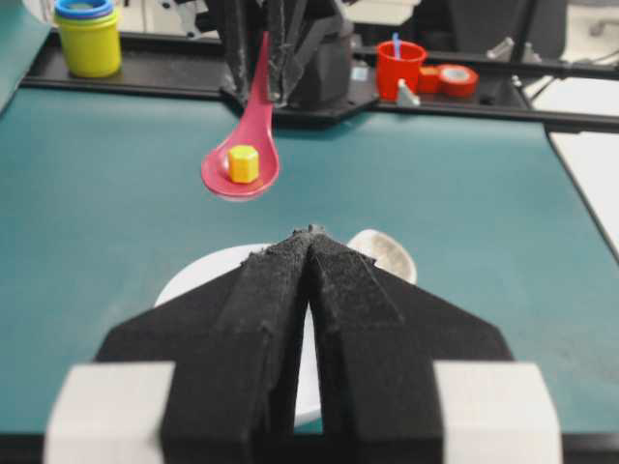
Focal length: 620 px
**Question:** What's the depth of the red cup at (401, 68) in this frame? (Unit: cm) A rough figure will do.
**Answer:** 79 centimetres

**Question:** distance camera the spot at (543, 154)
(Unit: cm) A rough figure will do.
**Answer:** 70 centimetres

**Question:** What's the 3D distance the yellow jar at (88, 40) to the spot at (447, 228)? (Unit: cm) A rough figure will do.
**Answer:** 48 centimetres

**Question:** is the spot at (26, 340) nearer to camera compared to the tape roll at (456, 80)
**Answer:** yes

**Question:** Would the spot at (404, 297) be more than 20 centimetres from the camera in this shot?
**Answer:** no

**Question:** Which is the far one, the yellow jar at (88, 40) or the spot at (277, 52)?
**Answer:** the yellow jar at (88, 40)

